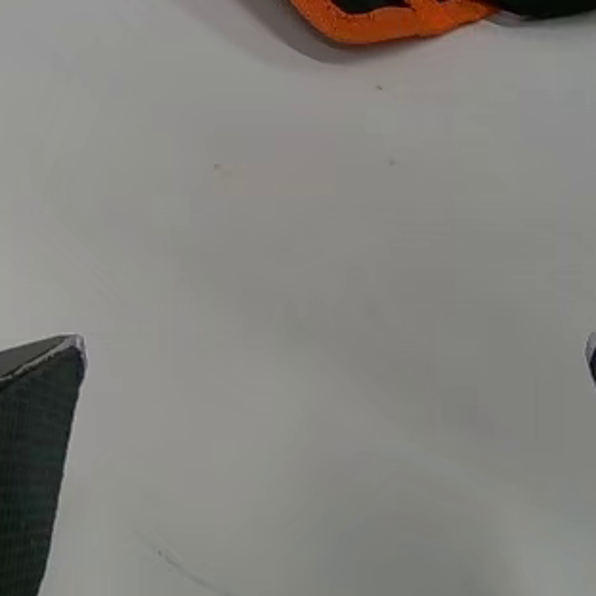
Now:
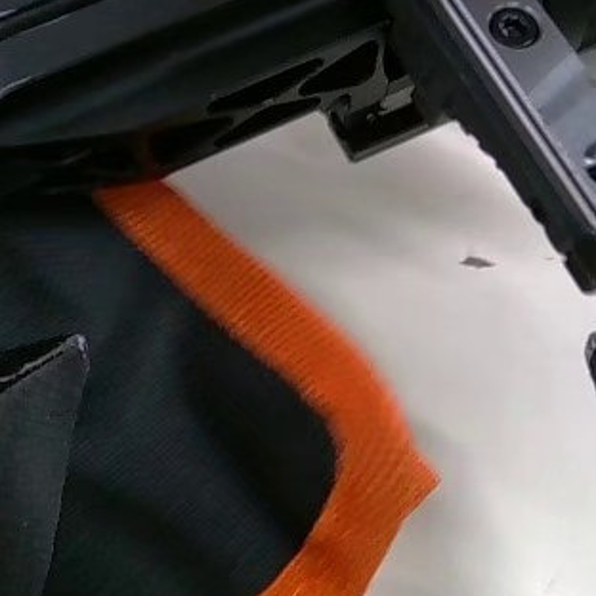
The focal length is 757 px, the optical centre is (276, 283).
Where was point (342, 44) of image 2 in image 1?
out of view
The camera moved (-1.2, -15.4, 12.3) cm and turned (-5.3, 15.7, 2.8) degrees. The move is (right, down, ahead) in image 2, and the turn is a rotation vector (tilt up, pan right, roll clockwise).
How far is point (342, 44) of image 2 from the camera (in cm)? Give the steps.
In image 1: out of view, so can't triangulate
Estimated depth ≈ 10.7 cm
